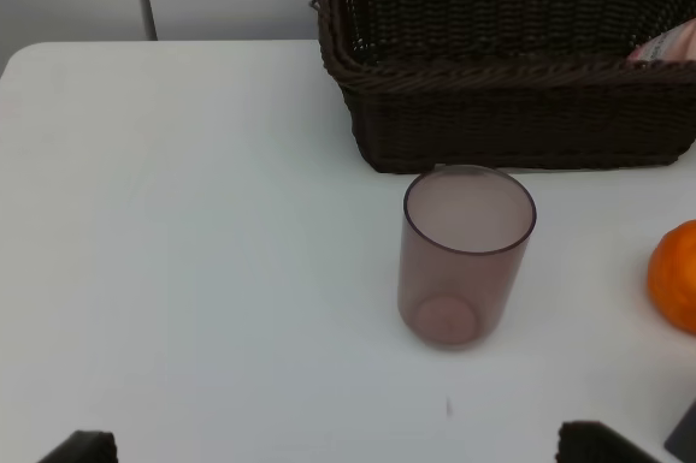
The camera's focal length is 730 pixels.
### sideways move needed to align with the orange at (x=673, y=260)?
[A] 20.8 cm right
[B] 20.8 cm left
A

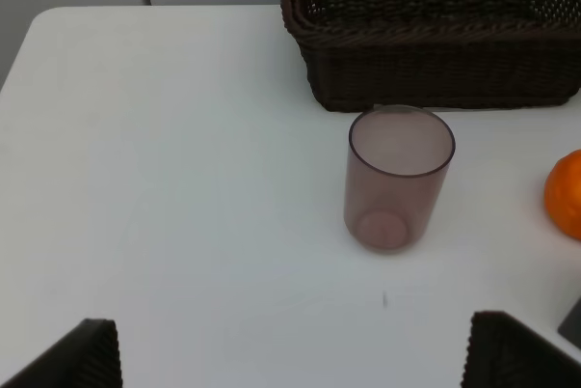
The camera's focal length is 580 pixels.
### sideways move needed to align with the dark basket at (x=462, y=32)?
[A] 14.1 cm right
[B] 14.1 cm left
A

